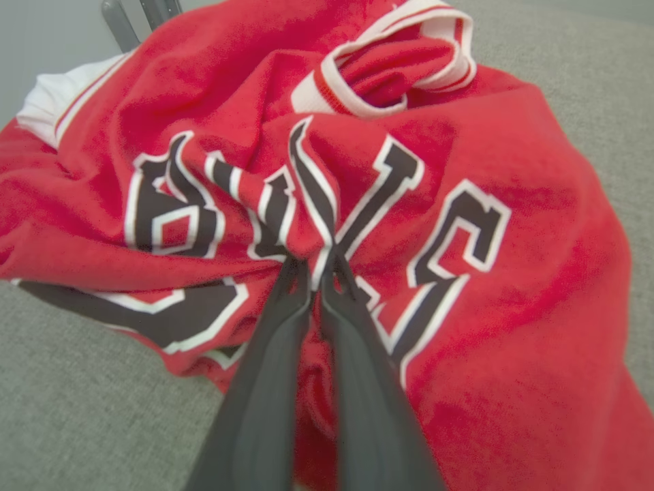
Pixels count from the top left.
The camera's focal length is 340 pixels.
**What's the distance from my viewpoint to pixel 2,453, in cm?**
10.2cm

